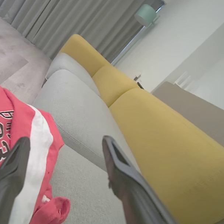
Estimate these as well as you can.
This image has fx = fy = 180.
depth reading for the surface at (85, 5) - 3.21 meters
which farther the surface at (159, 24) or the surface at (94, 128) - The surface at (159, 24)
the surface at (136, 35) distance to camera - 3.63 meters
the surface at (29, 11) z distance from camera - 2.97 meters
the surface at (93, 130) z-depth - 0.73 meters
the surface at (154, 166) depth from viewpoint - 0.95 meters
